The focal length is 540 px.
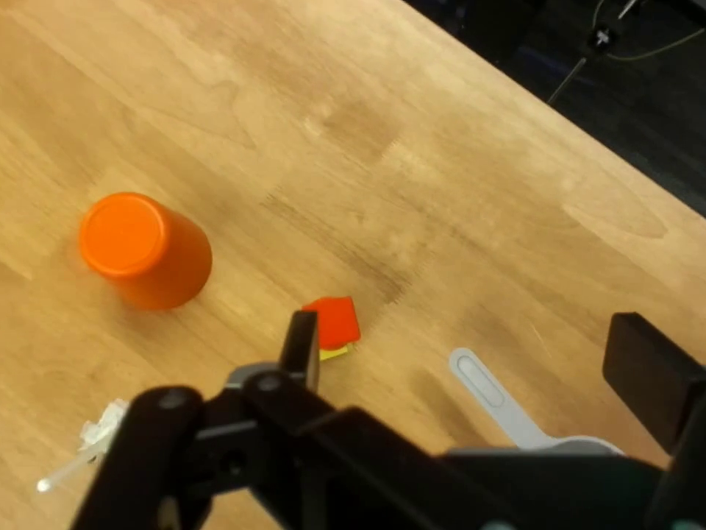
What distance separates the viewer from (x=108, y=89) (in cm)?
44.3

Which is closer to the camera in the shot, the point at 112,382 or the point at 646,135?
the point at 112,382

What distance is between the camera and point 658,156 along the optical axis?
1.30 metres

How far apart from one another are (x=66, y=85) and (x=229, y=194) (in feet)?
0.53

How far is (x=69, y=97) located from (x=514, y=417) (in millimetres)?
419

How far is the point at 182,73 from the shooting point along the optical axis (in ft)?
1.47

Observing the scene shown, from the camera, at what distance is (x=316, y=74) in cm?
45.6

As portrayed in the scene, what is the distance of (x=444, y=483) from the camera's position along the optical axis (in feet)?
0.25

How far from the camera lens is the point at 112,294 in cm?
41.2

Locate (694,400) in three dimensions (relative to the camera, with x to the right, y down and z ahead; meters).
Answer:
(0.077, 0.030, 0.120)

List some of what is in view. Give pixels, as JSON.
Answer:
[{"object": "red-orange block", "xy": [338, 322]}]

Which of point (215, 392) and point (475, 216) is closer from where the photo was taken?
point (215, 392)

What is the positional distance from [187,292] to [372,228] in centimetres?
15.0

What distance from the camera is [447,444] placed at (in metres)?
0.41

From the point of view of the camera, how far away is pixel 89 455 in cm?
34.8

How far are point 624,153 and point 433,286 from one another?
42.91 inches

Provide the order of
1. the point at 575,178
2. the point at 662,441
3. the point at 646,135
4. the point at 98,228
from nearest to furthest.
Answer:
the point at 662,441 < the point at 98,228 < the point at 575,178 < the point at 646,135

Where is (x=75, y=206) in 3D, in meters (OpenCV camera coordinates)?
(-0.216, -0.046, 0.423)
